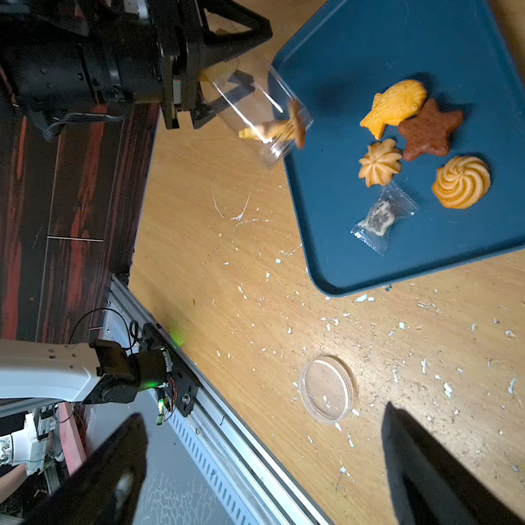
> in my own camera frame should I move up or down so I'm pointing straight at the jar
up
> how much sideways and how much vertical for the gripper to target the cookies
14.4 cm to the right, then 6.7 cm up
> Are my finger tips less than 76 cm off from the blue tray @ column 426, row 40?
yes
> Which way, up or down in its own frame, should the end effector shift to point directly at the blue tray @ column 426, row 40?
up
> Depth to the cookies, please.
25.5 cm
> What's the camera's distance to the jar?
27.2 cm
